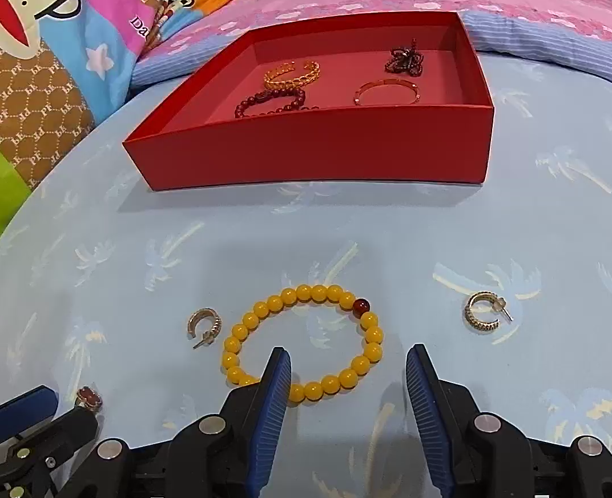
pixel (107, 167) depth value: 328 mm
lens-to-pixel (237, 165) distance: 220 mm
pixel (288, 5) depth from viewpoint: 493 mm
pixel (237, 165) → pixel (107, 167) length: 203 mm
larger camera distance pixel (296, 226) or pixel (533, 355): pixel (296, 226)
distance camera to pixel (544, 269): 140 mm
